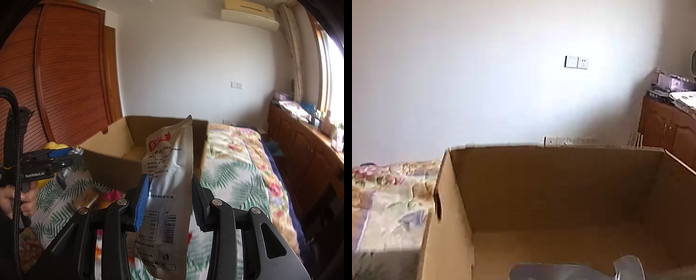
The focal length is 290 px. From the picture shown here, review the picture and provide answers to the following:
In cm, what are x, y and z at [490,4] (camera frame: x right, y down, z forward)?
(-25.4, -89.0, 175.2)

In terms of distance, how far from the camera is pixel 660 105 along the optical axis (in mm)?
1912

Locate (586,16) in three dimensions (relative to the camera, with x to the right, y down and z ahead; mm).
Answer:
(384, -878, 1874)

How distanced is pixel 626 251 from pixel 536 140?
70.03 inches

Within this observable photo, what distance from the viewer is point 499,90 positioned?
195.7 cm

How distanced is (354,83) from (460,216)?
184.5cm

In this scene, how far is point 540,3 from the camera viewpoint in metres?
1.800

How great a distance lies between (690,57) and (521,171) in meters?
2.302

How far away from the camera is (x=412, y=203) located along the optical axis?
92.3 centimetres

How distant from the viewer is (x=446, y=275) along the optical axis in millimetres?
203

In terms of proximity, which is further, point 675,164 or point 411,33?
point 411,33

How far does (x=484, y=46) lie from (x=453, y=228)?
67.74 inches

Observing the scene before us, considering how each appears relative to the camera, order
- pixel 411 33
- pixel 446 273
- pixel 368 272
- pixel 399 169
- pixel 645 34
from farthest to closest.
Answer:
pixel 645 34
pixel 411 33
pixel 399 169
pixel 368 272
pixel 446 273

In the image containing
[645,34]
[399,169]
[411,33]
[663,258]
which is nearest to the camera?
[663,258]

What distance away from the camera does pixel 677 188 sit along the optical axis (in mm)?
348

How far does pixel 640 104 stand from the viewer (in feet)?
7.069

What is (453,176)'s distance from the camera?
13.39 inches

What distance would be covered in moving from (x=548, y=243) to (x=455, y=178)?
0.149 metres

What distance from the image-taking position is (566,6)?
183.2 centimetres

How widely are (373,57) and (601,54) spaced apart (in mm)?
1555

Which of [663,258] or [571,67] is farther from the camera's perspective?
[571,67]

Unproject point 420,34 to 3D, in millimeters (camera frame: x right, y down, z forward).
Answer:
(-686, -711, 1727)

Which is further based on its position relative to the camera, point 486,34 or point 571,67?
point 571,67
